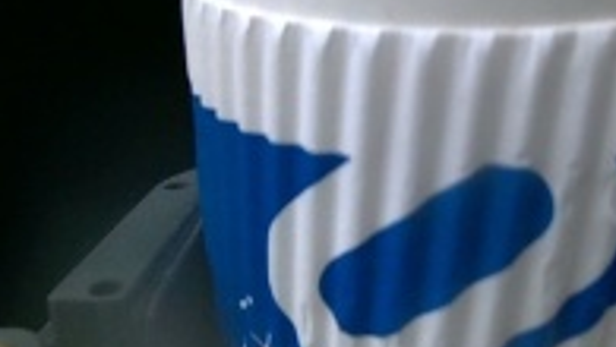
Q: How far off is the spot at pixel [58, 222] from whoever took this picture in centimeters? Number only.
A: 123.5
Q: How far away from the viewer does the spot at pixel [39, 241] sit in centimeters? Number only.
A: 123.3
Q: What's the z-distance of the top cup @ [484, 209] from the camera in centimeters? Number only.
A: 5.2
Q: For this image, determine the depth of the spot at pixel [475, 285]. [centimeters] Number only.
A: 5.4
Q: What's the straight distance from the spot at pixel [39, 241] over to the top cup @ [484, 209] in centimeters? Number only.
A: 127.1
Q: What distance separates the spot at pixel [105, 77] from the camera in centimeters? Number only.
A: 118.9
Q: How much farther into the scene does the spot at pixel [67, 143] lie than the spot at pixel [7, 342] in centimeters? Number only.
A: 112.7
Q: does the camera sit more than 200 centimetres from the spot at pixel [61, 250]
A: no
